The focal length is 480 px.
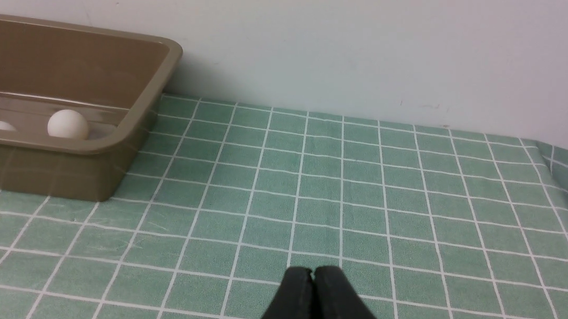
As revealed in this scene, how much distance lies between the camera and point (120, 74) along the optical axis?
1.940ft

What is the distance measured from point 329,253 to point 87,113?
0.353 meters

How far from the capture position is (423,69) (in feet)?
1.994

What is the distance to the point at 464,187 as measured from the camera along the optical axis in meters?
0.554

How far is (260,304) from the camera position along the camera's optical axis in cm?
39.9

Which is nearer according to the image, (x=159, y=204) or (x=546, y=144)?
(x=159, y=204)

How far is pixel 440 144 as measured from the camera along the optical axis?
62.3 cm

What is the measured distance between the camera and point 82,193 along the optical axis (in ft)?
1.544

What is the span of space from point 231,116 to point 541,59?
1.289 feet

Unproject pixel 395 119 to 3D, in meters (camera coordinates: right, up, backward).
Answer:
(0.153, 0.055, -0.655)

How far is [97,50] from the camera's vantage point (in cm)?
57.8

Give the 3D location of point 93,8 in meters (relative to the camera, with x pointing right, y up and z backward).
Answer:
(-0.232, 0.184, -0.600)

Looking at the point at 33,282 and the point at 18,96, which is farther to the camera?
the point at 18,96

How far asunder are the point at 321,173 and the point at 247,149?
95 mm

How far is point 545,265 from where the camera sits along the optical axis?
1.526 ft

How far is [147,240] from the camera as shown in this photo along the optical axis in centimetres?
44.5

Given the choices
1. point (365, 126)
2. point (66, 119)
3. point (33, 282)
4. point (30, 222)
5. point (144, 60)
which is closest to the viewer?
point (33, 282)

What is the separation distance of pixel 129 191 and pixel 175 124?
0.433 feet

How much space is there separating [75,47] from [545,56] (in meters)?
0.565

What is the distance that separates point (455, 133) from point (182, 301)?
1.423 ft

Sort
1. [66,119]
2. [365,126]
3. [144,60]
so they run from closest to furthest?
1. [66,119]
2. [144,60]
3. [365,126]

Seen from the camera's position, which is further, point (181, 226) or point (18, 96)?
point (18, 96)

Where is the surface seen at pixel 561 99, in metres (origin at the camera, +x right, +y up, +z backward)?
(0.360, 0.078, -0.614)
